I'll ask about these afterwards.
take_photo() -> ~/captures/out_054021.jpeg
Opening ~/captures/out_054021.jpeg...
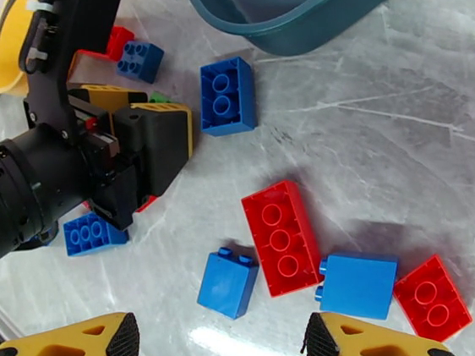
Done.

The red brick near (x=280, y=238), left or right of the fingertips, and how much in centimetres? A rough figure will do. right 3 centimetres
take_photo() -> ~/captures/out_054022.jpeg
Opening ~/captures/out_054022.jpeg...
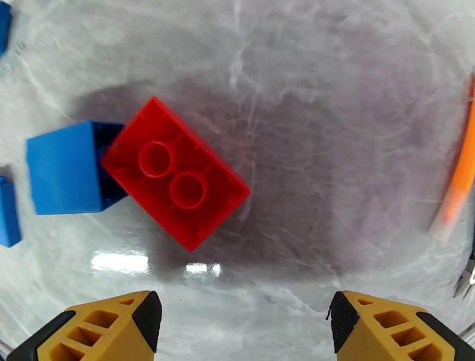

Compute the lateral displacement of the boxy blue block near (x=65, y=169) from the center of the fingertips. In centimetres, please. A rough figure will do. left 7 centimetres
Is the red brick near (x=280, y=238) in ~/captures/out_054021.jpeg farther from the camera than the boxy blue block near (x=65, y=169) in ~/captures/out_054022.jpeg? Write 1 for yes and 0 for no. 1
